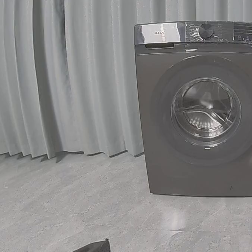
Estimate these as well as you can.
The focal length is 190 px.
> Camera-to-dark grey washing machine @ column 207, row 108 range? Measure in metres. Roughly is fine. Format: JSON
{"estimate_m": 0.77}
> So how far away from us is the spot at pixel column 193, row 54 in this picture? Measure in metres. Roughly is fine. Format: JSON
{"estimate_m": 0.71}
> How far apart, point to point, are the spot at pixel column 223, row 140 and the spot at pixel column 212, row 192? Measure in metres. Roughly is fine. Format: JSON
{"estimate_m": 0.30}
